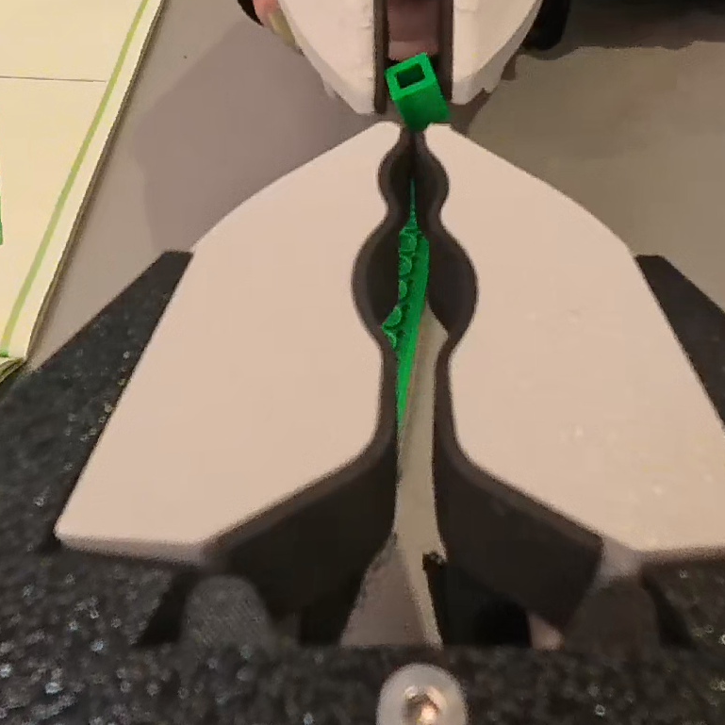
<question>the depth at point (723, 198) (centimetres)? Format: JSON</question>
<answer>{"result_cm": 22.7}</answer>
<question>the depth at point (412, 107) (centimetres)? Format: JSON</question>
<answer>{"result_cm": 12.4}</answer>
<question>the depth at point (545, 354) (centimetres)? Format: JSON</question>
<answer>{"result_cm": 8.2}</answer>
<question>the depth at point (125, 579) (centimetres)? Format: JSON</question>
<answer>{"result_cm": 6.9}</answer>
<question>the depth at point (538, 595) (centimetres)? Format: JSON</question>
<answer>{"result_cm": 7.9}</answer>
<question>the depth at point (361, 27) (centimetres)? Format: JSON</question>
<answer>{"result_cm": 12.3}</answer>
